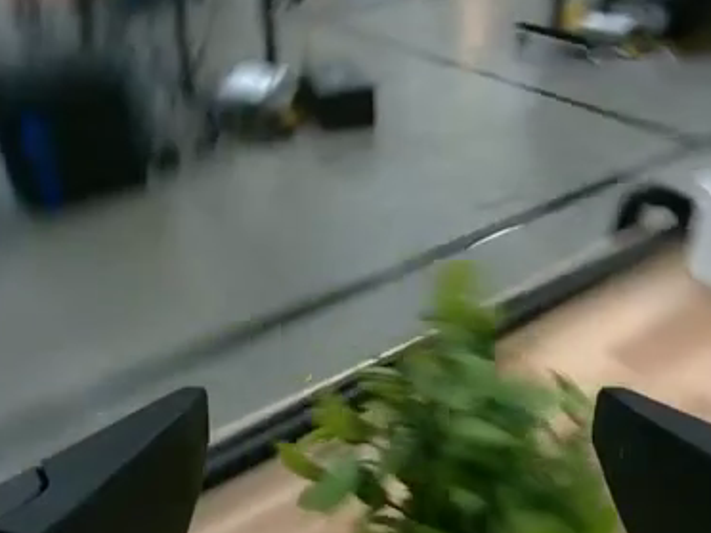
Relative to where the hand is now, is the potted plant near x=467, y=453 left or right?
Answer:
right
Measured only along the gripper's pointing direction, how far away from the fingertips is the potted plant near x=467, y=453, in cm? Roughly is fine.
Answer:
around 9 centimetres
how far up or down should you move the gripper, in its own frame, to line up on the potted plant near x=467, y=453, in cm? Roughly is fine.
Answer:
7 centimetres down
